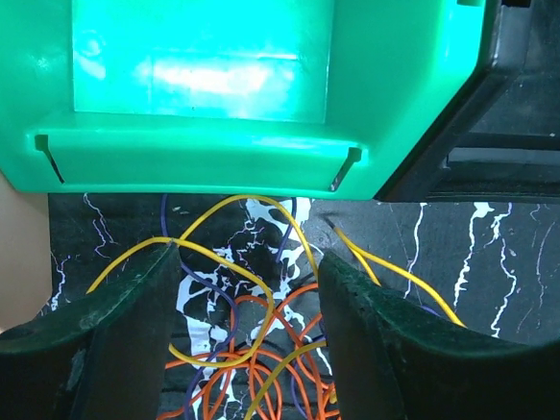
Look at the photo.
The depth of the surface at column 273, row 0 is 15.7cm.
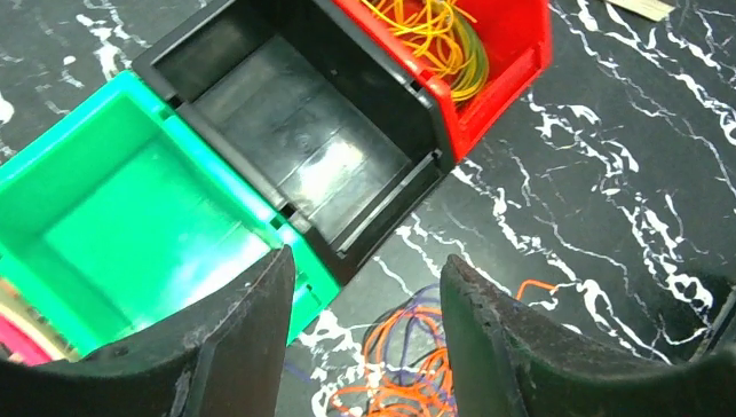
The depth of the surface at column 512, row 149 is 40.0cm.
